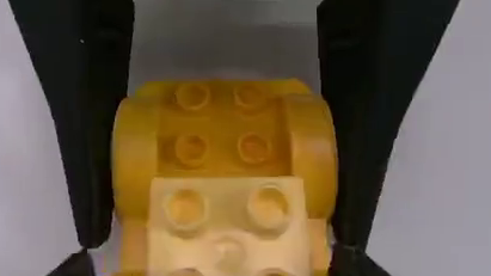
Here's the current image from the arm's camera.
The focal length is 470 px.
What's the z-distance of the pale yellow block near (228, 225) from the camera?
approx. 95 mm
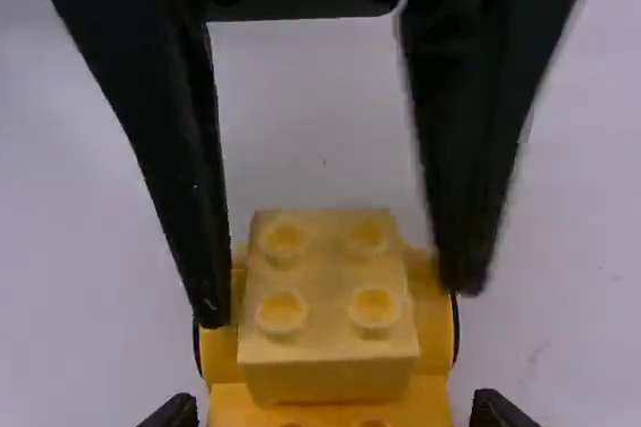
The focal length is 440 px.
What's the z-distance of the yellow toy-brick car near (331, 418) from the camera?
approx. 89 mm
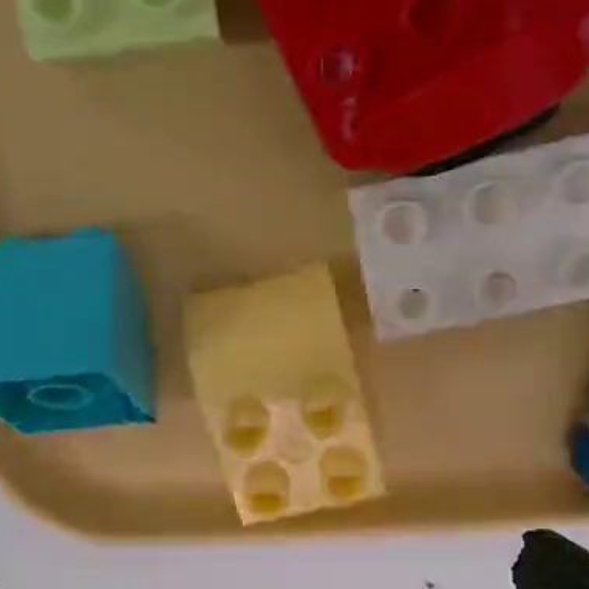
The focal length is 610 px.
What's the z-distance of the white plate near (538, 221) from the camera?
approx. 109 mm
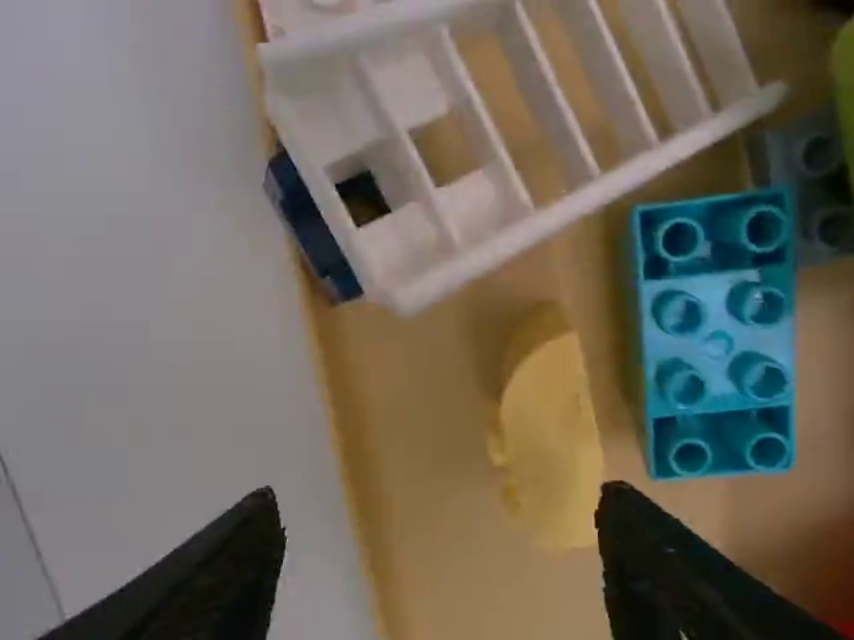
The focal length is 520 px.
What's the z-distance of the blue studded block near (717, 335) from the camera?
approx. 119 mm
